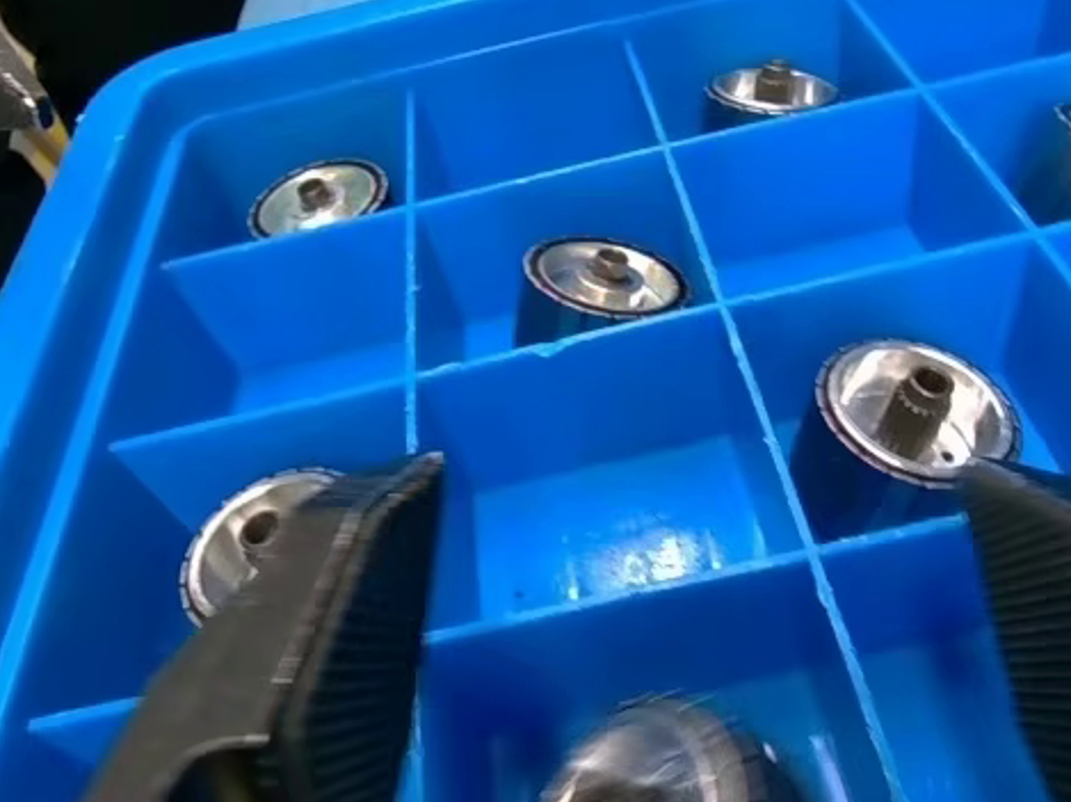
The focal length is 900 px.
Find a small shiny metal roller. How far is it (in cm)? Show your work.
Pixel: (325, 193)
Endpoints: (250, 212), (387, 178)
Size in the image = sqrt((387 - 250)^2 + (212 - 178)^2) = 141 px
Actual size ≈ 3.1 cm
Depth = focal length * actual size / size in the image = 900 * 3.1 / 141 = 19.8 cm
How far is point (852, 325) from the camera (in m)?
0.158
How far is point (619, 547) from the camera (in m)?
0.164
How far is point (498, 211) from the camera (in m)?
0.182
